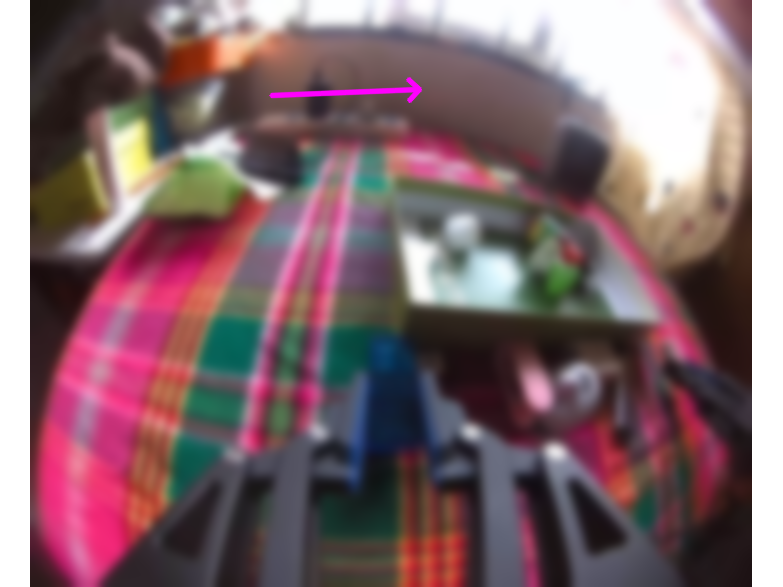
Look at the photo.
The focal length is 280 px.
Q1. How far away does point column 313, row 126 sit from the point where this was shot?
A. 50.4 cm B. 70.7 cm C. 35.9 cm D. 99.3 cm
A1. C. 35.9 cm

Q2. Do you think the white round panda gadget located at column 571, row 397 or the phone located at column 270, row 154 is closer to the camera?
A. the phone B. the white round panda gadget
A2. B. the white round panda gadget

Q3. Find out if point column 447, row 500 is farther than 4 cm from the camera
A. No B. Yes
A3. B. Yes

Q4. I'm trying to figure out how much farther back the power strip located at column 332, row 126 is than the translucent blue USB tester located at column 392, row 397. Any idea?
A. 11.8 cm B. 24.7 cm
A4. B. 24.7 cm

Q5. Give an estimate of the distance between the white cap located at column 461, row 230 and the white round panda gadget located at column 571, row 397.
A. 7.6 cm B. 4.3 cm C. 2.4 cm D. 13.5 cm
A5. D. 13.5 cm

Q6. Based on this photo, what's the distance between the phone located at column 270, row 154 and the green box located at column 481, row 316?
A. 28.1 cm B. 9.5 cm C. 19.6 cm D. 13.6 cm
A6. A. 28.1 cm

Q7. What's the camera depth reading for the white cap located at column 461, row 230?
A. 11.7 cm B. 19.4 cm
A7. B. 19.4 cm

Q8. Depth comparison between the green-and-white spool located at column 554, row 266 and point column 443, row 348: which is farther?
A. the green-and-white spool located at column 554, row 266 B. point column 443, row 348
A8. A. the green-and-white spool located at column 554, row 266

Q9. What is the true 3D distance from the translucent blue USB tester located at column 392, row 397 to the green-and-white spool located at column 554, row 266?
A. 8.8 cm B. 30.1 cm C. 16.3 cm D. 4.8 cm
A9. C. 16.3 cm

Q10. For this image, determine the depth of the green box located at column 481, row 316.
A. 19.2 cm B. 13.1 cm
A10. B. 13.1 cm

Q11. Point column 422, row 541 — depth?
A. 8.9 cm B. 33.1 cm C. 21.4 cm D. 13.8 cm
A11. A. 8.9 cm

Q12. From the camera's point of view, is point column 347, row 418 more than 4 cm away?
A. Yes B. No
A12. A. Yes

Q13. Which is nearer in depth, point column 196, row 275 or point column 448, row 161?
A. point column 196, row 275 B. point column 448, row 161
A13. A. point column 196, row 275

